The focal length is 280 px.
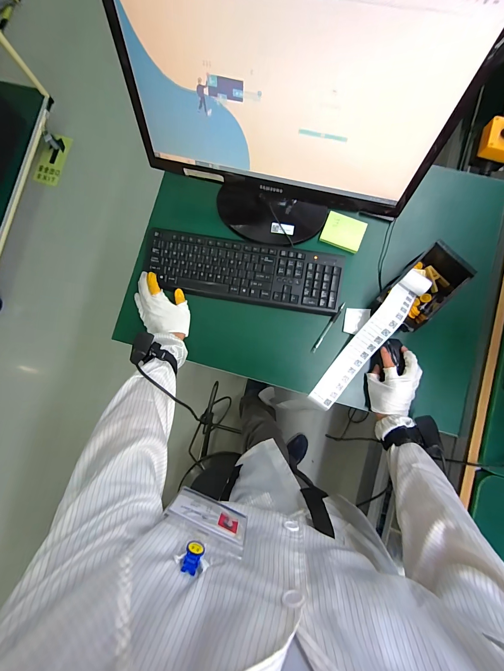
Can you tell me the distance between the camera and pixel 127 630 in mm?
197

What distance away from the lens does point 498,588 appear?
30.0 cm

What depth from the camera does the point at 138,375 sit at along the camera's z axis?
44.6cm

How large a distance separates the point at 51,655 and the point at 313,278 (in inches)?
22.90

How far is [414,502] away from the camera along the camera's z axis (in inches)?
15.98

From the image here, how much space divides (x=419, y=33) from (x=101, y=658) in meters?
0.644

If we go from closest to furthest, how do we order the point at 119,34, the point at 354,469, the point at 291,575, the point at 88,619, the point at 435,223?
the point at 88,619, the point at 291,575, the point at 119,34, the point at 435,223, the point at 354,469

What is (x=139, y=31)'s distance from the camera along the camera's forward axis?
0.373 meters

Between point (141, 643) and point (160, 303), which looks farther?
point (160, 303)

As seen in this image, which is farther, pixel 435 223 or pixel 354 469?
pixel 354 469

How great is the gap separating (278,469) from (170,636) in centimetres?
44.3

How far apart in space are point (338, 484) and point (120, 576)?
3.553 ft

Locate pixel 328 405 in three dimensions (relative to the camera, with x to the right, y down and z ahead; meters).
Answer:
(0.160, 0.146, 0.584)

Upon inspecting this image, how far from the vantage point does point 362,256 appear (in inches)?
24.22

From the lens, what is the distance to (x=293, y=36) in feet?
1.171

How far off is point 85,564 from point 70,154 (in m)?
1.875

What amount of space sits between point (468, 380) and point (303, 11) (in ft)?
2.118

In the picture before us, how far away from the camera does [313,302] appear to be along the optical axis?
0.589 meters

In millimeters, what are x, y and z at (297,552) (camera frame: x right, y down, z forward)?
(48, 233, 301)

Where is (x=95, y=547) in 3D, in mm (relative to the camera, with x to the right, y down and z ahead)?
(-133, 179, 237)

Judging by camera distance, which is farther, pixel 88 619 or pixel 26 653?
pixel 88 619

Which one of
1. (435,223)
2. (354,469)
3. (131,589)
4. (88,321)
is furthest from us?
(88,321)

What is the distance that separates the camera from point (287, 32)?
1.165 ft
